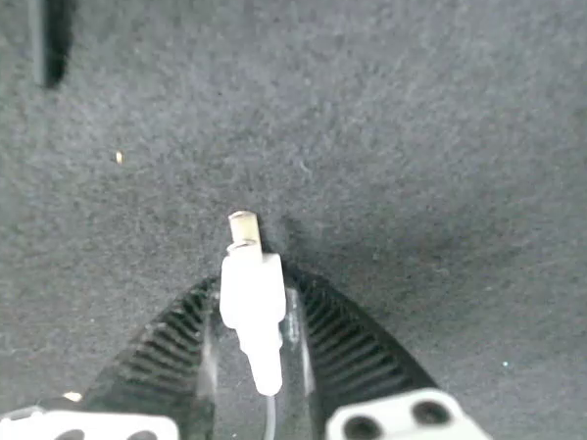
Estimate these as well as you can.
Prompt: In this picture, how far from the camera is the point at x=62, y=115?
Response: 12 cm

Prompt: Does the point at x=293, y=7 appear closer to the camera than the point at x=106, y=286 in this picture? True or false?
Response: true

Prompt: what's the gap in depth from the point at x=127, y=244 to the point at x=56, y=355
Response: 3 cm

